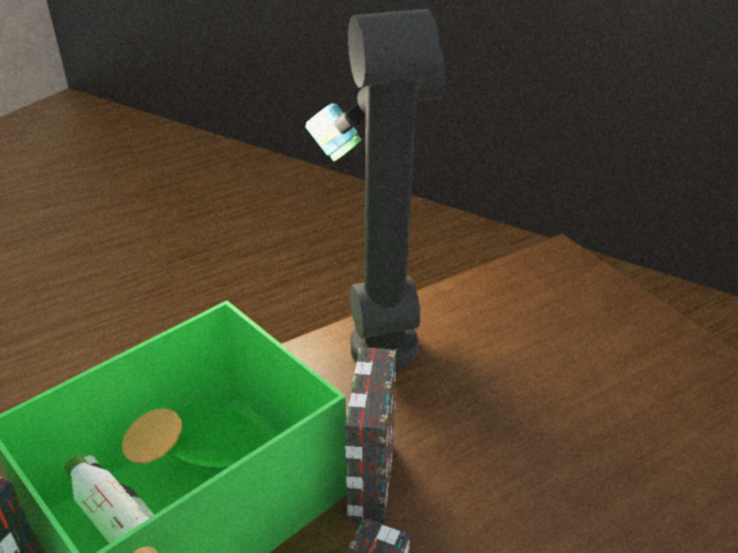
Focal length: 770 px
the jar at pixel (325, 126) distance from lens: 1.6 m
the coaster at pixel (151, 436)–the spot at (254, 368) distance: 0.2 m
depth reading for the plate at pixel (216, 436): 1.2 m
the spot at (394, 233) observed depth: 1.3 m
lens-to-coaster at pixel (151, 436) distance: 1.2 m
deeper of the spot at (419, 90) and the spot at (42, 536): the spot at (419, 90)
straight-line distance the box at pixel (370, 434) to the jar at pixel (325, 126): 0.8 m
